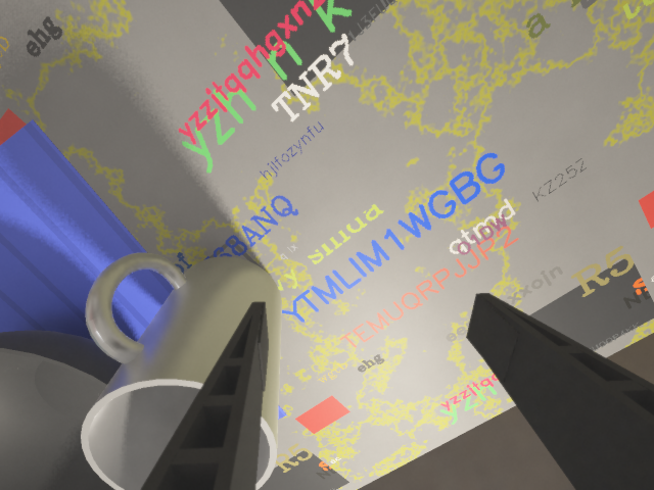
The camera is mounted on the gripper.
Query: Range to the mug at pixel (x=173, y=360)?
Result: I'd estimate 11.7 cm.
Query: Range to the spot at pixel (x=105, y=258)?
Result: I'd estimate 20.2 cm.
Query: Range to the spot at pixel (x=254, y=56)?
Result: I'd estimate 17.0 cm.
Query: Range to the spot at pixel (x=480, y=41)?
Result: I'd estimate 18.4 cm.
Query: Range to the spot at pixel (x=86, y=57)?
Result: I'd estimate 15.8 cm.
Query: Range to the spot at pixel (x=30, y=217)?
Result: I'd estimate 18.5 cm.
